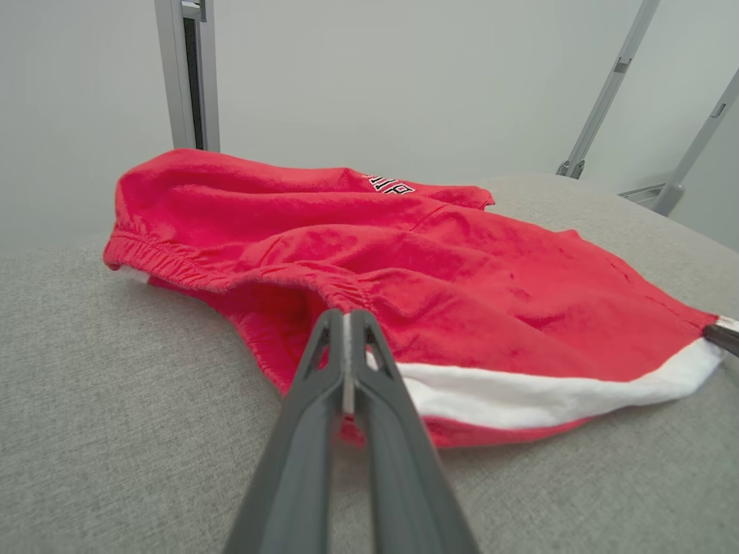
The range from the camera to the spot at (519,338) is 17.2 centimetres.
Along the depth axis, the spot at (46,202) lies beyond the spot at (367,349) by 38.9 centimetres.
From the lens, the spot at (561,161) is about 108.1 centimetres away.
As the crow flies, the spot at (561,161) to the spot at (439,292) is 108.8 centimetres.
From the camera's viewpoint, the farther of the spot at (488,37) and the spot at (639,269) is the spot at (488,37).
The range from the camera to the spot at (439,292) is 17.4 centimetres.
